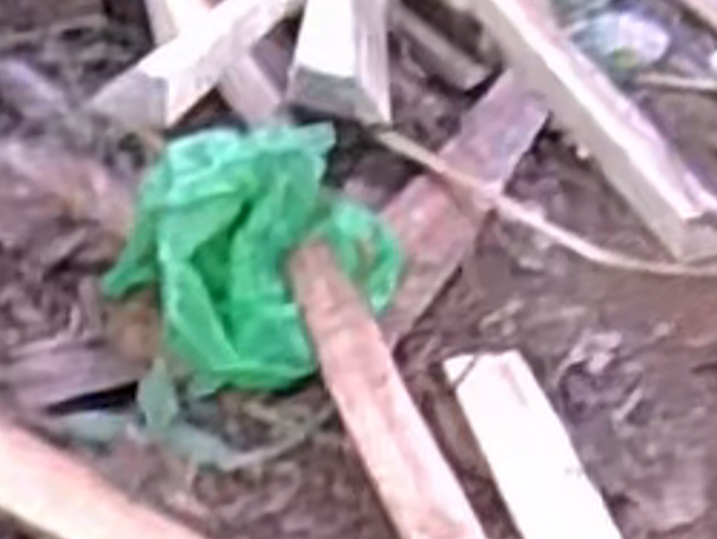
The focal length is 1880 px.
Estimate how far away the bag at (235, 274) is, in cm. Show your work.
Opposite edges: (107, 271), (403, 269)
Physical size ≈ 16.6 cm
Size in pixels = √((403 - 107)² + (271 - 269)²) = 296 px
Distance from the camera = focal length · physical size / size in pixels = 1880 · 16.6 / 296 = 105.4 cm
